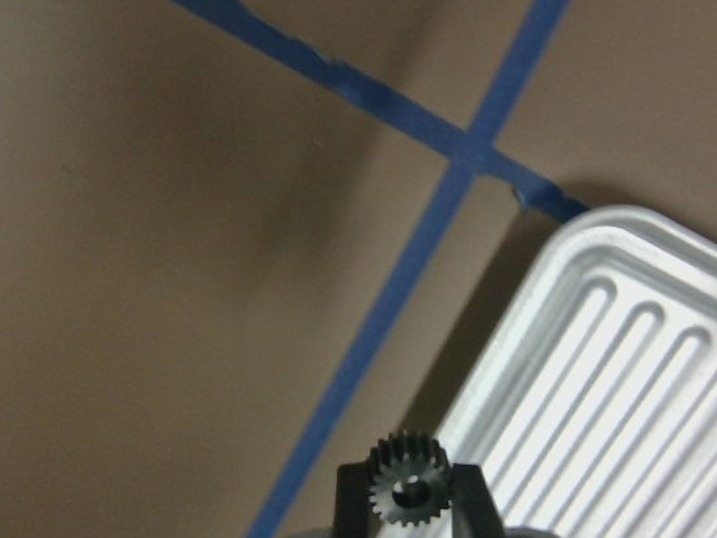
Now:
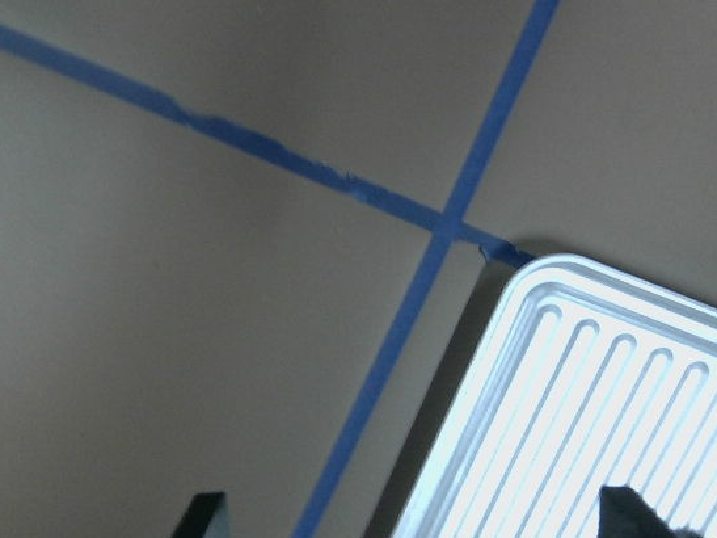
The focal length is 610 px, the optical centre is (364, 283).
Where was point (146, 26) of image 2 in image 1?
out of view
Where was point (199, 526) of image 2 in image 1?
on the gripper
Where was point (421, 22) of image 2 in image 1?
out of view
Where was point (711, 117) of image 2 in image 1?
out of view
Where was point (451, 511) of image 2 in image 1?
out of view
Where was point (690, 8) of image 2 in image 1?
out of view
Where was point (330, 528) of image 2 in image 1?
out of view
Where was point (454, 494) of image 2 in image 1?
hidden
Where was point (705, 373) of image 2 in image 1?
out of view
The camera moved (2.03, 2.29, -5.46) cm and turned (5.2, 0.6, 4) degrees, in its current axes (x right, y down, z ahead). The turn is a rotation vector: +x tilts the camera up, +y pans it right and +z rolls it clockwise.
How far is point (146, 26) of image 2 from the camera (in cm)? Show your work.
Same point in image 1: out of view, so can't triangulate
Estimated depth: about 25.7 cm
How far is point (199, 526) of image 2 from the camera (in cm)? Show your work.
Same point in image 1: it moves with the camera, so can't triangulate
Estimated depth: about 12.8 cm
